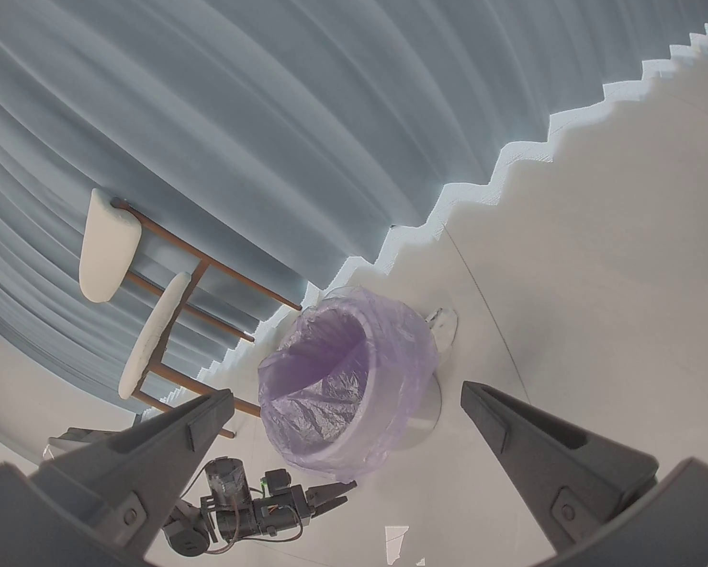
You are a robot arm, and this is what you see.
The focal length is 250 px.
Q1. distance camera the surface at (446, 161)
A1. Approximately 56.2 centimetres

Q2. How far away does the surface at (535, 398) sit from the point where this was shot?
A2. Approximately 31.1 centimetres

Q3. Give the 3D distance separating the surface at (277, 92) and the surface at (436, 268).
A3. Approximately 52.8 centimetres

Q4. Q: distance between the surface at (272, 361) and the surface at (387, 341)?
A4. Approximately 21.5 centimetres

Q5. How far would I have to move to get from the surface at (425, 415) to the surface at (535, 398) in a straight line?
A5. Approximately 19.7 centimetres

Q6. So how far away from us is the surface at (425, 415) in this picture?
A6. Approximately 42.4 centimetres

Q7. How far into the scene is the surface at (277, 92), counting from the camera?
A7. Approximately 41.1 centimetres

